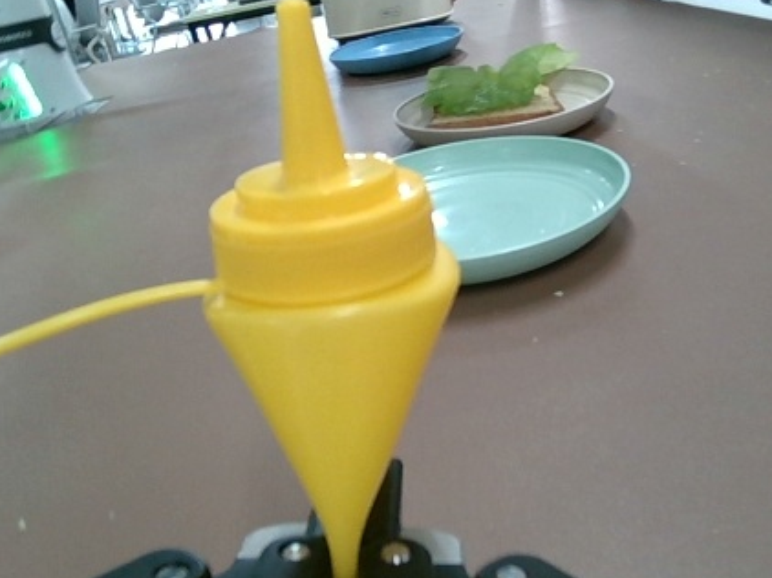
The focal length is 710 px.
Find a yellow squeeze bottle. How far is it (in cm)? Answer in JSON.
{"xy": [330, 297], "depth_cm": 10.7}
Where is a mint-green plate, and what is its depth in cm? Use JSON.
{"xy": [525, 200], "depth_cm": 46.4}
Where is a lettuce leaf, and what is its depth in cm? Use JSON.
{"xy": [456, 90], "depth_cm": 63.7}
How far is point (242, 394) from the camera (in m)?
0.332
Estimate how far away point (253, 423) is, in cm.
31.0
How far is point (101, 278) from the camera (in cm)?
48.7
